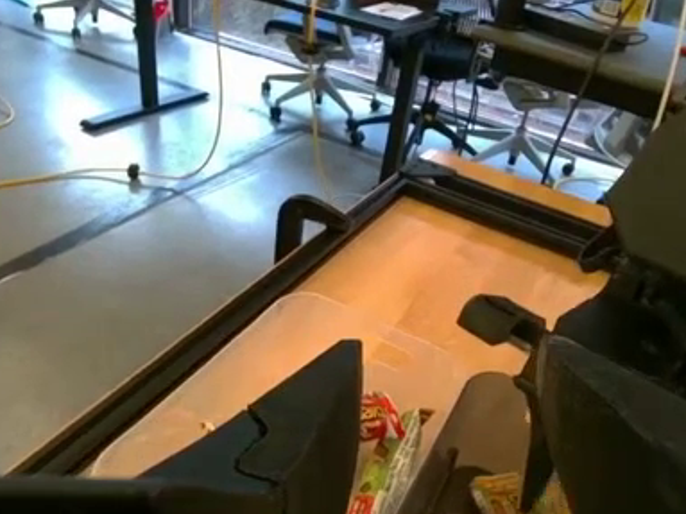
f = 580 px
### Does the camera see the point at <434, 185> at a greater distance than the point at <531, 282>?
Yes.

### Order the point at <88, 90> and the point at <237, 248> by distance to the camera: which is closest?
point at <237, 248>

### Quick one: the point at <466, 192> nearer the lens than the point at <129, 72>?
Yes.

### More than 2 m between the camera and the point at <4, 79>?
Yes.

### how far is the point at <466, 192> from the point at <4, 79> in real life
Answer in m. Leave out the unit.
3.1

